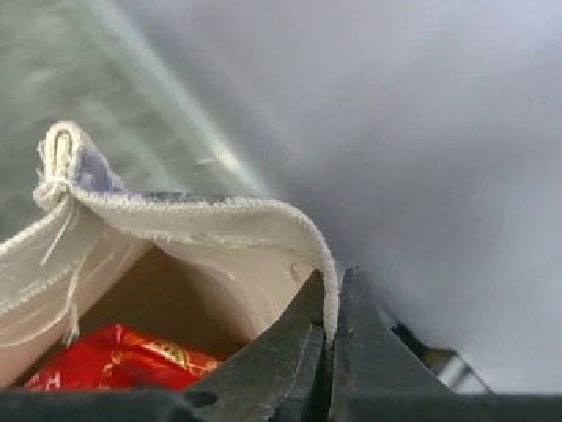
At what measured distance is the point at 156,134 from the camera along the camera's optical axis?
0.48 metres

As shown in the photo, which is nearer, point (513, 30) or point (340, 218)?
point (513, 30)

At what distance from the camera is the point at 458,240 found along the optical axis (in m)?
0.37

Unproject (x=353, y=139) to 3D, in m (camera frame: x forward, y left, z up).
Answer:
(0.388, -0.046, 0.045)

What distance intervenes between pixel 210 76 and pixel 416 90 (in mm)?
205

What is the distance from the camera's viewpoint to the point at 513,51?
24.9 cm

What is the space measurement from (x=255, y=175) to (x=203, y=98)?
0.236 ft

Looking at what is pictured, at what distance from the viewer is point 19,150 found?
44.8cm

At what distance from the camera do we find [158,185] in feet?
1.54

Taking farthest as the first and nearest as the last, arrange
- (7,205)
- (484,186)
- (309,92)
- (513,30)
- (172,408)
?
(7,205), (309,92), (484,186), (513,30), (172,408)

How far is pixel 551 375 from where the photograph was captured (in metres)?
0.40

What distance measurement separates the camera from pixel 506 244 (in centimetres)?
34.1

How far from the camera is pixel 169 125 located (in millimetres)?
483

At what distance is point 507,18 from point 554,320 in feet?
0.65

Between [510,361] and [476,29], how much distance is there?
26.3cm

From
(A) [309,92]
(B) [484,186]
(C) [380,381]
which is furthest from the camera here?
(A) [309,92]

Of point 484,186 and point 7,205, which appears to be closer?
point 484,186

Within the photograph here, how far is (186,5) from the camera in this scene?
1.422 ft

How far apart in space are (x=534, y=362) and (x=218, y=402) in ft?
1.26

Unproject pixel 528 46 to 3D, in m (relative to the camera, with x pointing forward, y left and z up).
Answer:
(0.242, -0.101, 0.067)

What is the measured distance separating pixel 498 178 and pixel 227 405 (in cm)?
26.6

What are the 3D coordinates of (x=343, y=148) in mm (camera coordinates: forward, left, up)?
(404, -42, 41)

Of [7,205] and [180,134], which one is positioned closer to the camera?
[7,205]
